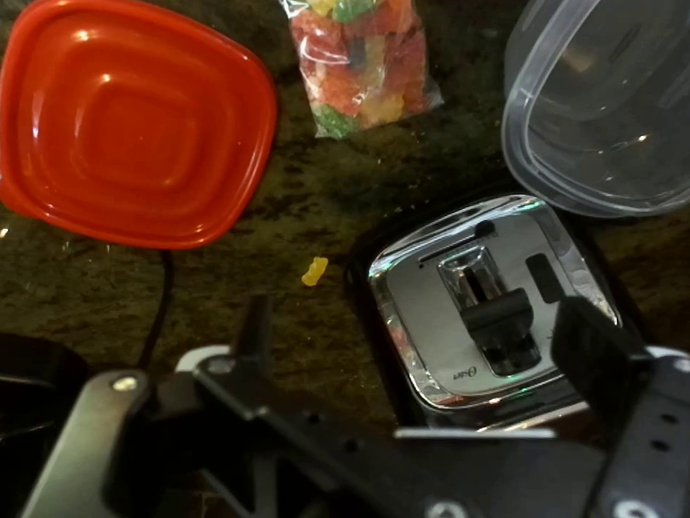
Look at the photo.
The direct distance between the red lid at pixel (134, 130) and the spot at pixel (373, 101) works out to fifteen centimetres.
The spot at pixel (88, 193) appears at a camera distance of thirty-three centimetres.
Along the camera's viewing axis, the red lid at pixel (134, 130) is thirty-two centimetres out.
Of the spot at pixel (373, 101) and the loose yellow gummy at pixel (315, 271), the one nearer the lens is the spot at pixel (373, 101).
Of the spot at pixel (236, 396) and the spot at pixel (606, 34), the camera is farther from the spot at pixel (606, 34).
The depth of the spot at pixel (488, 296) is thirty-four centimetres.
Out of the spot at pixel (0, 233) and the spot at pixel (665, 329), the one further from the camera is the spot at pixel (665, 329).
